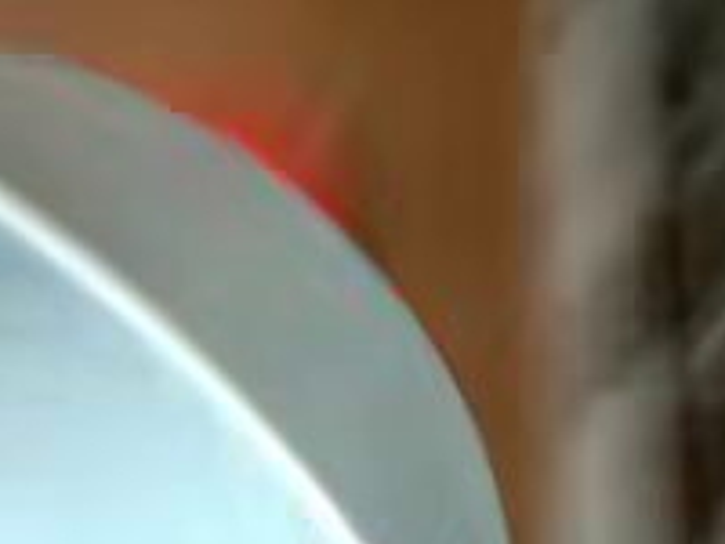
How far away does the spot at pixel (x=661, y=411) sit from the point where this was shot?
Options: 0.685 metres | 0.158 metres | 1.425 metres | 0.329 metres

0.329 metres

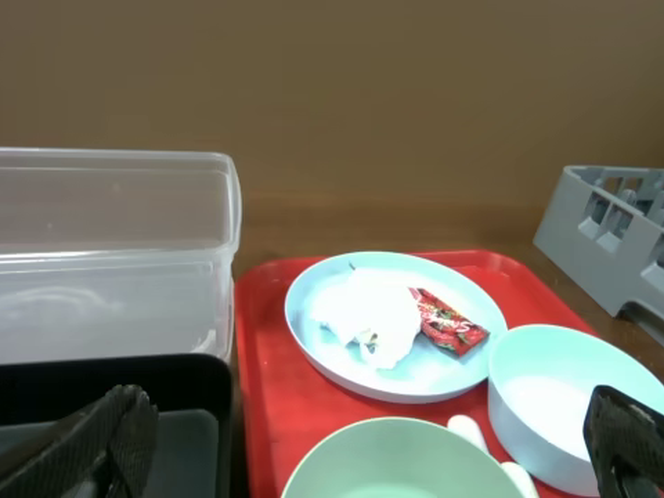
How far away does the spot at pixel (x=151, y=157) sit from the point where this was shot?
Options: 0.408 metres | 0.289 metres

0.408 metres

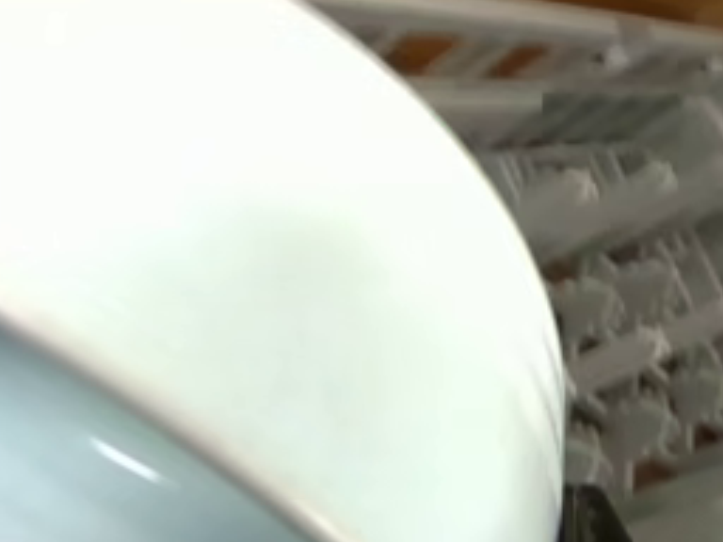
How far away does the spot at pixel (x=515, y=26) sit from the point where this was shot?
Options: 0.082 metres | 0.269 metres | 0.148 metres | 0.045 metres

0.269 metres

